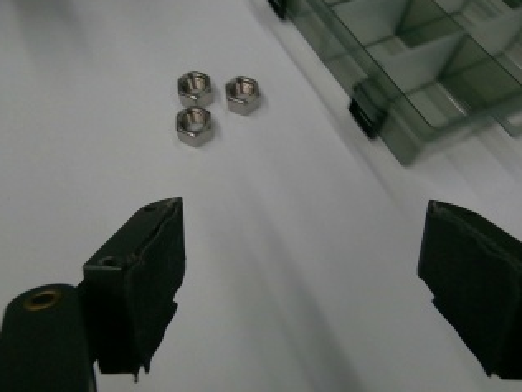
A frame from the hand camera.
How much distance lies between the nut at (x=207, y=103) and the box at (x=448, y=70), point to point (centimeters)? 15.7 centimeters.
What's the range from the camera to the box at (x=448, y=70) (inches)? 9.1 inches.
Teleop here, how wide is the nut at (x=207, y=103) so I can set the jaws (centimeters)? 2.2 centimeters.
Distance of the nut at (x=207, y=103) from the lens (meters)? 0.230 meters.
